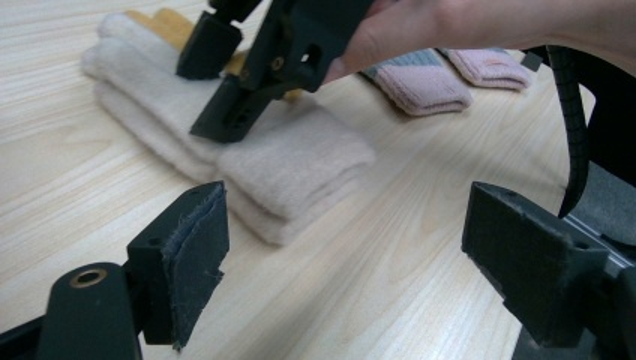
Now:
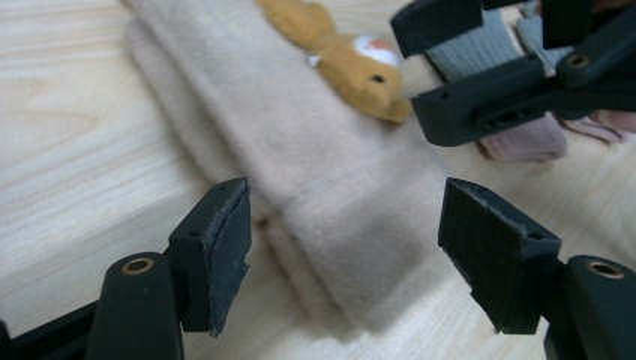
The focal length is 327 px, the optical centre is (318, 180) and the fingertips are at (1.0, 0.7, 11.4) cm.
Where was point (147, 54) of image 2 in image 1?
[111, 98]
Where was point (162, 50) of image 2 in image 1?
[120, 91]
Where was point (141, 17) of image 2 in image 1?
[102, 75]
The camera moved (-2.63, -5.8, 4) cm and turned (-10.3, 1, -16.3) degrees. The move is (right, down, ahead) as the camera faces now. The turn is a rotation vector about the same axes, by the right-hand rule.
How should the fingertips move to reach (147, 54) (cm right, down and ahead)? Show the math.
Same point in image 1: (111, 98)
Lens distortion: small
Without the rotation = (111, 98) rotated by (10.3, -1, 16.3) degrees = (129, -32)
Shift in y = -32 - 54 = -86 px
Pixels from centre = -32 - 180 = -212 px
Depth = (focal length * move down - pixels from centre * move ahead) / shift = (327 * (-5.8) - (-212) * 4) / (-86) = (-1896.6 - (-848)) / (-86) = -1048.6 / (-86) = 12.2 cm
Right of the camera = (x - centre x) * depth / focal length = (147 - 318) * 12.2 / 327 = -6.4 cm
Down from the camera = (y - centre y) * depth / focal length = (54 - 180) * 12.2 / 327 = -4.7 cm
Offset = (right, down, depth) - fingertips = (-6.4, -4.7, 12.2) - (1.0, 0.7, 11.4) = (-7.4, -5.4, 0.8) cm
Between the fingers? no
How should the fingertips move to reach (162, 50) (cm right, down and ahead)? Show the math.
Same point in image 1: (120, 91)
Lens distortion: small
Without the rotation = (120, 91) rotated by (10.3, -1, 16.3) degrees = (140, -37)
Shift in y = -37 - 50 = -87 px
Pixels from centre = -37 - 180 = -217 px
Depth = (focal length * move down - pixels from centre * move ahead) / shift = (327 * (-5.8) - (-217) * 4) / (-87) = (-1896.6 - (-868)) / (-87) = -1028.6 / (-87) = 11.8 cm
Right of the camera = (x - centre x) * depth / focal length = (162 - 318) * 11.8 / 327 = -5.6 cm
Down from the camera = (y - centre y) * depth / focal length = (50 - 180) * 11.8 / 327 = -4.7 cm
Offset = (right, down, depth) - fingertips = (-5.6, -4.7, 11.8) - (1.0, 0.7, 11.4) = (-6.6, -5.4, 0.4) cm
Between the fingers? no
